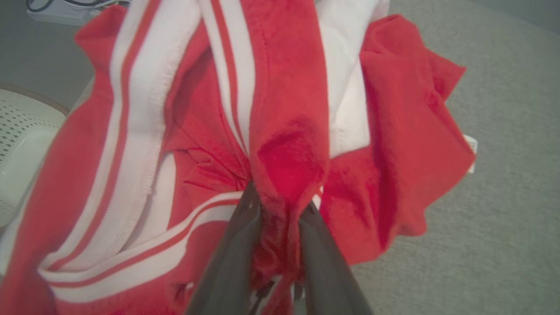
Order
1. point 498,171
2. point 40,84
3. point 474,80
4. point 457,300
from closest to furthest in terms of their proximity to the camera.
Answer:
point 457,300 < point 498,171 < point 474,80 < point 40,84

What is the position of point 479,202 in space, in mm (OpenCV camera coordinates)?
(117, 20, 122)

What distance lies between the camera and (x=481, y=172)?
0.420 ft

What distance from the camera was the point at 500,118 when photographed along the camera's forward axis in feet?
0.468

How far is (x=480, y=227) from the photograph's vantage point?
118mm

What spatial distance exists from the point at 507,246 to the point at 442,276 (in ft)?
0.153

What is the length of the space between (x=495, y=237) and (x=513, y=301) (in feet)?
0.114

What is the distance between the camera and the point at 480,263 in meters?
0.113

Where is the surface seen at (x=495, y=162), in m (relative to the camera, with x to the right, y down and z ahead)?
(0.136, -0.003, 0.131)

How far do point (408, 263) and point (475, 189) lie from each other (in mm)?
63

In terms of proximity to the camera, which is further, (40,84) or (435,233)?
(40,84)

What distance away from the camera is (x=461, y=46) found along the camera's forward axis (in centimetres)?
16.5

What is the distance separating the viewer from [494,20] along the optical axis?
188 millimetres

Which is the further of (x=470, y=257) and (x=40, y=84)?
(x=40, y=84)

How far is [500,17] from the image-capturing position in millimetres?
192

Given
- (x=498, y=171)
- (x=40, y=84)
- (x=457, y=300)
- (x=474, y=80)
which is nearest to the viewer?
(x=457, y=300)

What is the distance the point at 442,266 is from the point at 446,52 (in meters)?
0.155

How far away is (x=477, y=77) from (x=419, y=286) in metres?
0.156

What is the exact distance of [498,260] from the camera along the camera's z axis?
11.4 centimetres

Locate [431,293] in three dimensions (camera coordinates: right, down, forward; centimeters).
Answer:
(7.8, 6.5, 10.8)

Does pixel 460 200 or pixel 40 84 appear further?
pixel 40 84

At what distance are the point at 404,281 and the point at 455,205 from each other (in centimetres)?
5.3

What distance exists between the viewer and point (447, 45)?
162 mm
